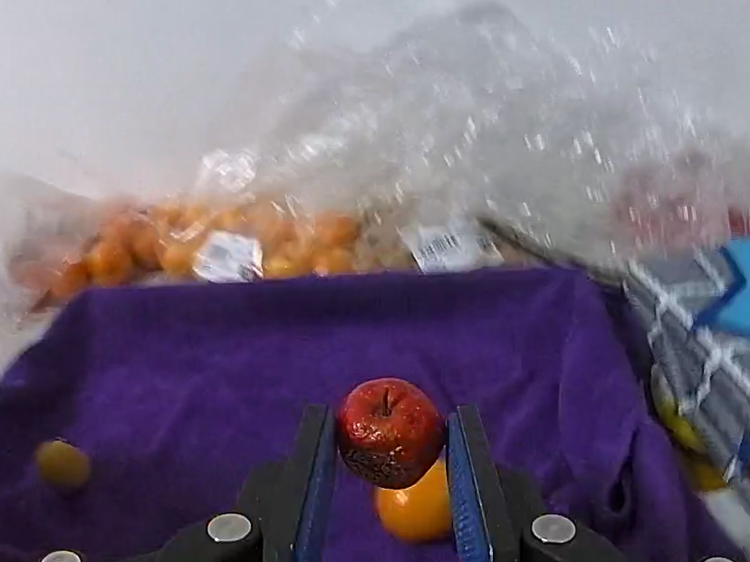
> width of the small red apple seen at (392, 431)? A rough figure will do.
approximately 1 inch
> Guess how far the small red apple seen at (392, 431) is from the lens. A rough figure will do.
approximately 4 inches
